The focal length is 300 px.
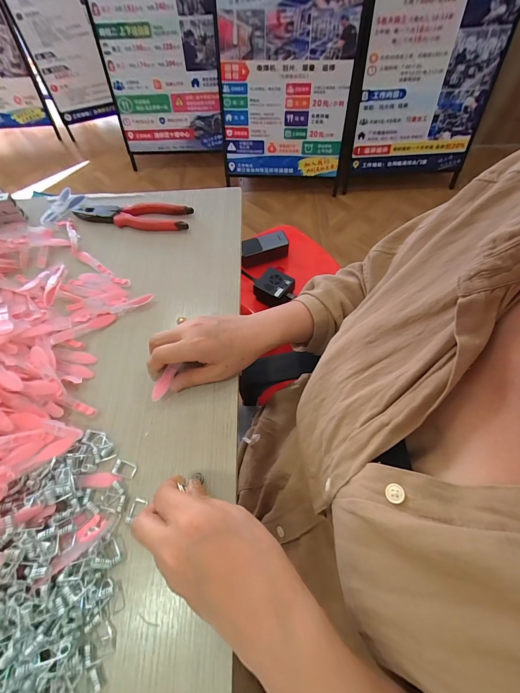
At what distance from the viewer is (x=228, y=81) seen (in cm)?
131.5

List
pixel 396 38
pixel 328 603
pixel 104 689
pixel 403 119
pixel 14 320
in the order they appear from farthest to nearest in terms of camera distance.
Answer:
pixel 403 119 > pixel 396 38 > pixel 14 320 > pixel 328 603 > pixel 104 689

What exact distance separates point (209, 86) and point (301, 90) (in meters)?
0.497

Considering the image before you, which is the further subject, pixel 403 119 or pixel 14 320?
pixel 403 119

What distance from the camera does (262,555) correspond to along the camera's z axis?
0.200 meters

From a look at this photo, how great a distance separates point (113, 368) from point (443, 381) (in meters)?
0.334

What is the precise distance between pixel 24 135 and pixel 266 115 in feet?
5.605

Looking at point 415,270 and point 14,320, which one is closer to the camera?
point 415,270

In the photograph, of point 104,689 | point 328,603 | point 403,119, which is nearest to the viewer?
point 104,689

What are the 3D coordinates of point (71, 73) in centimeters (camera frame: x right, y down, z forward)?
(-113.1, -163.4, 180.5)

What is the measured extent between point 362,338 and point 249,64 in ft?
5.322

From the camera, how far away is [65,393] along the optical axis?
323 millimetres

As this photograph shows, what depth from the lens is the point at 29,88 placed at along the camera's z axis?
5.784 ft

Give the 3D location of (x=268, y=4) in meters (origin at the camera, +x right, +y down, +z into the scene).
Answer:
(0.036, -1.479, 1.304)

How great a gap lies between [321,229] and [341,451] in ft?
4.742

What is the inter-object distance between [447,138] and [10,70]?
241.9cm

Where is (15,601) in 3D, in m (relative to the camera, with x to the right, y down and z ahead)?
(-0.198, 0.206, 0.243)

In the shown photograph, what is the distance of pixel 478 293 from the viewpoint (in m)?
0.175

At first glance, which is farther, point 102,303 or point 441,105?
point 441,105

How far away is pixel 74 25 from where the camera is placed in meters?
1.519

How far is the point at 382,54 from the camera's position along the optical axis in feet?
4.275

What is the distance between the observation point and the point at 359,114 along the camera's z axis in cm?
140.8

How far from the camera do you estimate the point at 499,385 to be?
0.182m
